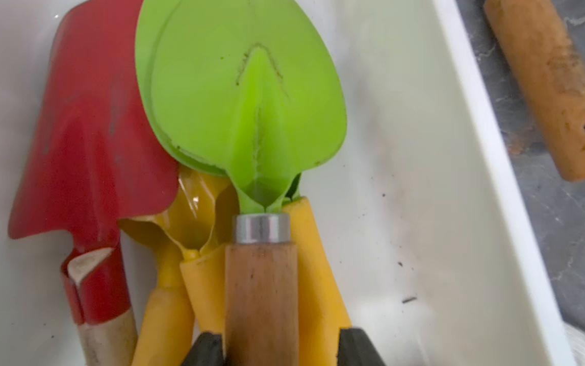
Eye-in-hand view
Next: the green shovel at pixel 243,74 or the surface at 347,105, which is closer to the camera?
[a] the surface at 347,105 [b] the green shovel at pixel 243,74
b
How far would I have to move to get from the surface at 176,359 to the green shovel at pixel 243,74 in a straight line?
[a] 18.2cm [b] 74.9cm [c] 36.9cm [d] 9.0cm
d
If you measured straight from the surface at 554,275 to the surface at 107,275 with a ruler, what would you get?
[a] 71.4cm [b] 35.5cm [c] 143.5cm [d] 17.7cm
d
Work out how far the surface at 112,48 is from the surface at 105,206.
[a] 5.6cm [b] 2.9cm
a
